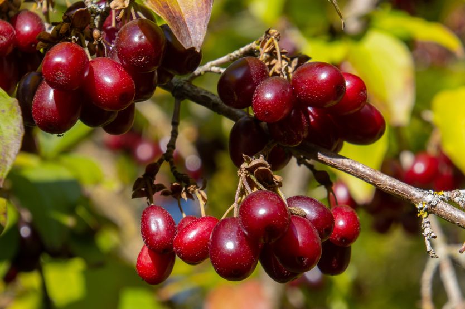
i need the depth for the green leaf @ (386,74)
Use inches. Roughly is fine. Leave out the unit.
15
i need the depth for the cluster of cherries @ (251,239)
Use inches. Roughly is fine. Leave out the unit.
8
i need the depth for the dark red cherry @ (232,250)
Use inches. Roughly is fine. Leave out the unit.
8
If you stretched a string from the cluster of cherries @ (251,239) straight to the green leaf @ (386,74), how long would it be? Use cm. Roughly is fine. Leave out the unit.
19
